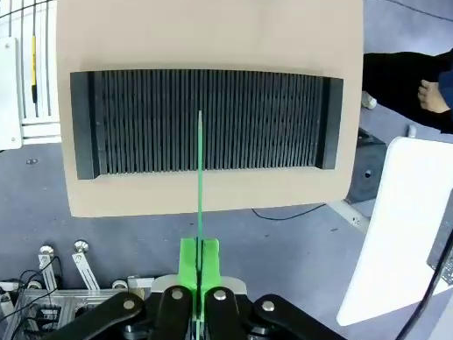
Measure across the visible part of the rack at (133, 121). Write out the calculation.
True size ≈ 17.9 cm
Edges: (205, 70), (208, 170)
Size in the image = √((208 - 205)² + (170 - 70)²) = 100 px
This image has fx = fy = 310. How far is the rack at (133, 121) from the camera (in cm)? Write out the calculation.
Distance = focal length × true size / size in the image = 310 × 17.9 / 100 = 55.5 cm
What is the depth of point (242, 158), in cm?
57.0
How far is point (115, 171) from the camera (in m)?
0.536
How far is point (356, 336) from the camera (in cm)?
221.3
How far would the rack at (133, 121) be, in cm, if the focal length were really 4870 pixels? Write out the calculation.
Distance = focal length × true size / size in the image = 4870 × 17.9 / 100 = 871.7 cm
